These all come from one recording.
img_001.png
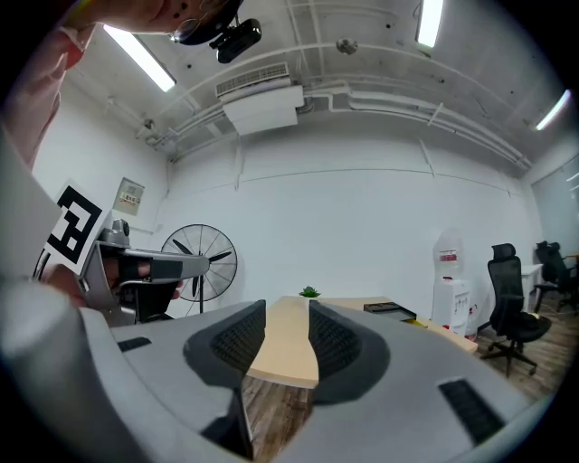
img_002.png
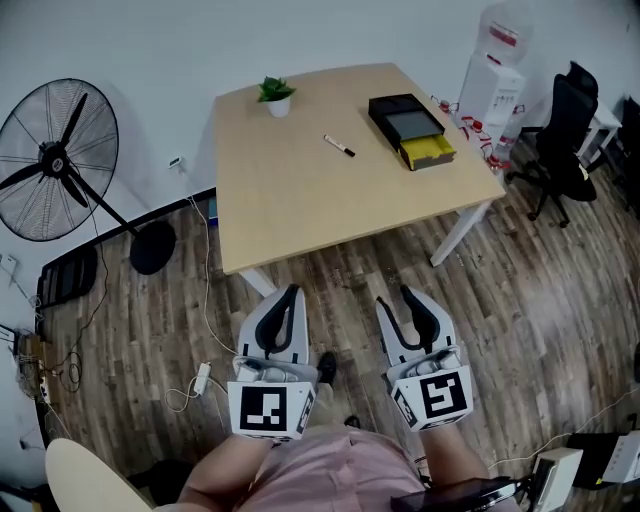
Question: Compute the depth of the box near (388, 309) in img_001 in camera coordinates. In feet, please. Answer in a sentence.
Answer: From the look of it, the box near (388, 309) in img_001 is 1.9 feet from the camera.

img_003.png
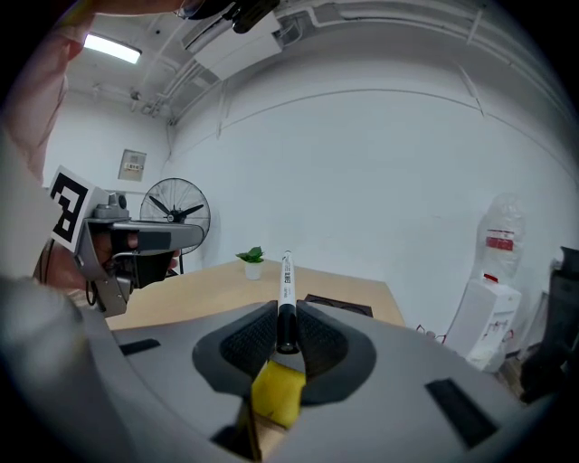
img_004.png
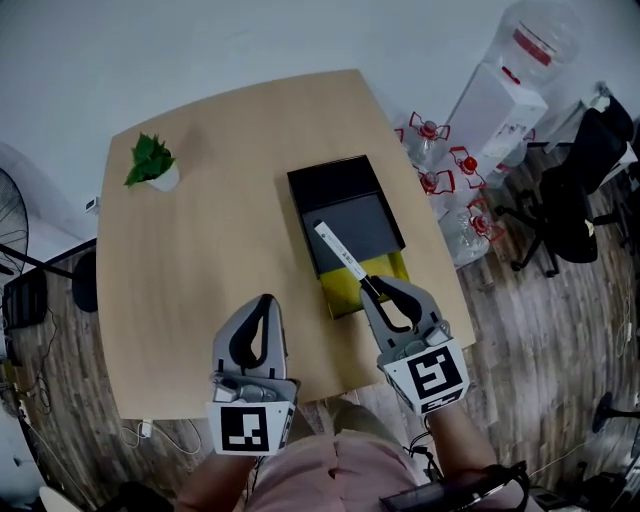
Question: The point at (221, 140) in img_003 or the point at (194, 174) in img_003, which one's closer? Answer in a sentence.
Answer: Between the point at (194, 174) in img_003 and the point at (221, 140) in img_003, the one closer to the camera is the point at (221, 140) in img_003.

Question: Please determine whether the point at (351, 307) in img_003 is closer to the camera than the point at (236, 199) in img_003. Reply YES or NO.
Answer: YES.

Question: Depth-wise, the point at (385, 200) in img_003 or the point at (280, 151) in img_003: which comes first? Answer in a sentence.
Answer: Weighing the point at (385, 200) in img_003 against the point at (280, 151) in img_003 for camera distance, the nearer is the point at (385, 200) in img_003.

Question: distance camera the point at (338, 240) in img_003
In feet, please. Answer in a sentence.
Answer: The distance from the camera to the point at (338, 240) in img_003 is 2.7 feet.

